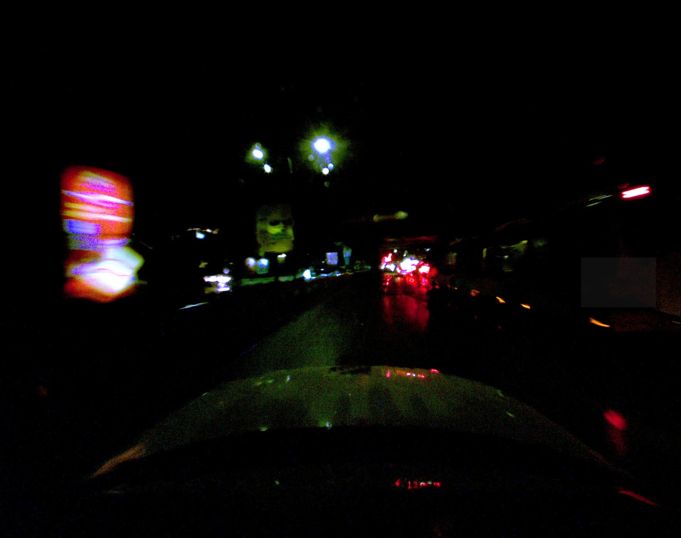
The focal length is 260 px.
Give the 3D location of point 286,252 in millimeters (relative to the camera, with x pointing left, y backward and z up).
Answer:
(3198, -15710, 984)

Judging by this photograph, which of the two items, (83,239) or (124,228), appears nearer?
(83,239)

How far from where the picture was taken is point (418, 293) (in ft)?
49.9

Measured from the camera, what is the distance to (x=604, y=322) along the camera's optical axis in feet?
15.5

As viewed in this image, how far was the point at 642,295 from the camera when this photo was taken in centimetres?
420

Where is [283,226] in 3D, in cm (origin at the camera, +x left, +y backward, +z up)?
(335, -1569, 249)

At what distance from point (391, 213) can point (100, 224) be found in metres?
26.9

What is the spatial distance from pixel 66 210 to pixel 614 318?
1232 cm

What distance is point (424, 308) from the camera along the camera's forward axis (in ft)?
32.5

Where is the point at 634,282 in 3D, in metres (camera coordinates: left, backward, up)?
(-4.96, -4.26, -0.23)

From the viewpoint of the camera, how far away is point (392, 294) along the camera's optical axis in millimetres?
15199

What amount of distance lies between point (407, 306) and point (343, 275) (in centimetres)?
1947

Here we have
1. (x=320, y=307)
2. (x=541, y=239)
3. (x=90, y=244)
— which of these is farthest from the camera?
(x=320, y=307)

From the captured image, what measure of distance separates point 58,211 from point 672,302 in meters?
12.9

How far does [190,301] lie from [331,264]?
1959cm

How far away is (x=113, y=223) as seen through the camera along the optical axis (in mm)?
7199

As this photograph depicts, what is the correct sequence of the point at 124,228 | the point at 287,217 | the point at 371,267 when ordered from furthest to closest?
the point at 371,267 > the point at 287,217 > the point at 124,228

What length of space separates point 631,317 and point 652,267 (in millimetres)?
874

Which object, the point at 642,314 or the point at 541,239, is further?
the point at 541,239

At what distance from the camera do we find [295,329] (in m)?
6.78

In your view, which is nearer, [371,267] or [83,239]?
[83,239]

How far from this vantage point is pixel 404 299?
12690 millimetres

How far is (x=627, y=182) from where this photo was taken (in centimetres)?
430
